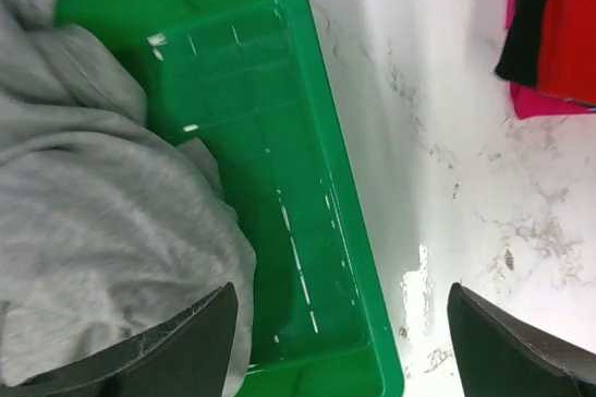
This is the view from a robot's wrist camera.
[request] am i left of the grey cloth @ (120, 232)
(Y/N)
[reply] N
